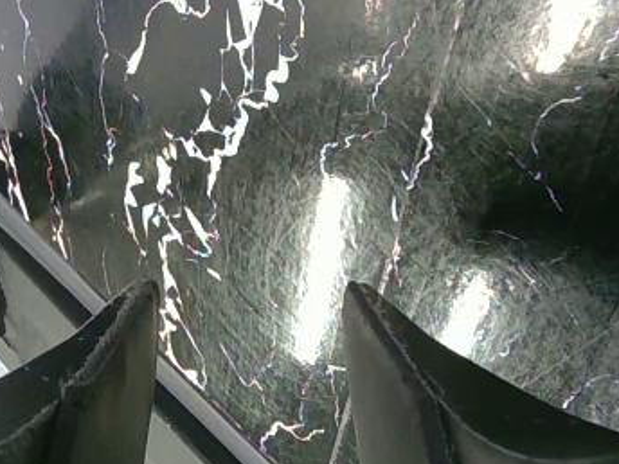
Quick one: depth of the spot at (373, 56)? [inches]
5.7
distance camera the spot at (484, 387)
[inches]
3.7
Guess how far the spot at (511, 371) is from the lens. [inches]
6.1
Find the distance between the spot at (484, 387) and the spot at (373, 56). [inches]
3.0
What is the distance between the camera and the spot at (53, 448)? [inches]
2.9
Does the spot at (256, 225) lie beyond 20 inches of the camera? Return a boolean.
False
